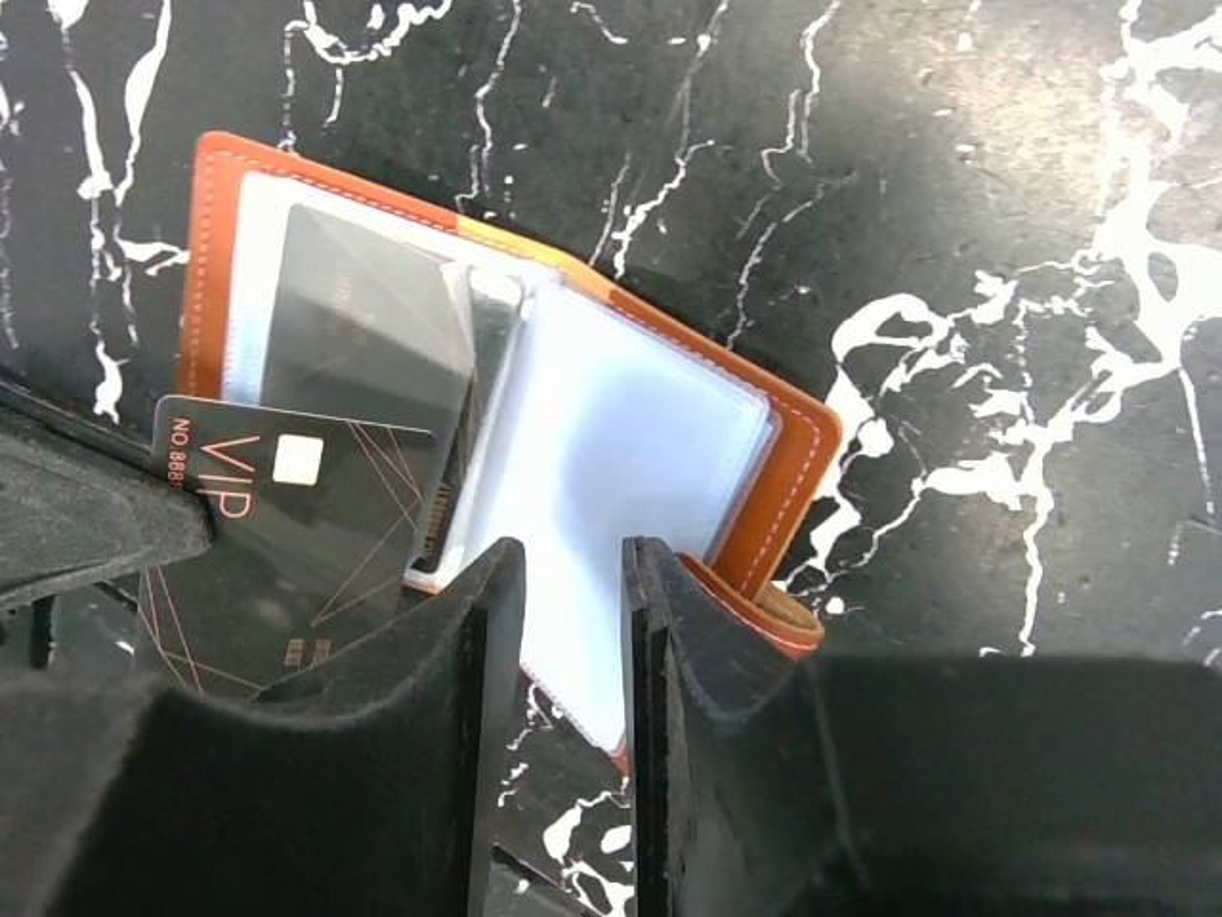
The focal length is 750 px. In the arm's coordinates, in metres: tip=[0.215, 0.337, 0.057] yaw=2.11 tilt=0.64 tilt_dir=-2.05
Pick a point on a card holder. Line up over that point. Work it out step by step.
Card holder: at (631, 428)
Going straight down, the gripper lands at: (611, 506)
Offset right in the picture ≈ 0.004 m
Offset up in the picture ≈ 0.019 m
Picture right, in the arm's axes = (cos(yaw), sin(yaw)) = (cos(2.11), sin(2.11)) = (-0.513, 0.858)
Picture up, in the arm's axes = (-sin(yaw), cos(yaw)) = (-0.858, -0.513)
Move = offset right × picture right + offset up × picture up = 0.004 × (-0.513, 0.858) + 0.019 × (-0.858, -0.513) = (-0.018, -0.006) m
Goal = tip + move = (0.215, 0.337) + (-0.018, -0.006) = (0.197, 0.331) m
Distance to move = √((-0.018)² + (-0.006)²) = 0.019 m
Lined up before the move (within 0.02 m)? 0.019 < 0.02, so yes
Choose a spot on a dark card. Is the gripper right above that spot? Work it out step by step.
Dark card: at (316, 497)
Going straight down, the gripper lands at: (611, 506)
Offset right in the picture ≈ -0.056 m
Offset up in the picture ≈ 0.006 m
Picture right, in the arm's axes = (cos(yaw), sin(yaw)) = (cos(2.11), sin(2.11)) = (-0.513, 0.858)
Picture up, in the arm's axes = (-sin(yaw), cos(yaw)) = (-0.858, -0.513)
Move = offset right × picture right + offset up × picture up = -0.056 × (-0.513, 0.858) + 0.006 × (-0.858, -0.513) = (0.024, -0.051) m
Goal = tip + move = (0.215, 0.337) + (0.024, -0.051) = (0.239, 0.286) m
Distance to move = √(0.024² + (-0.051)²) = 0.056 m
Lined up (within 0.02 m)? 0.056 ≥ 0.02, so no
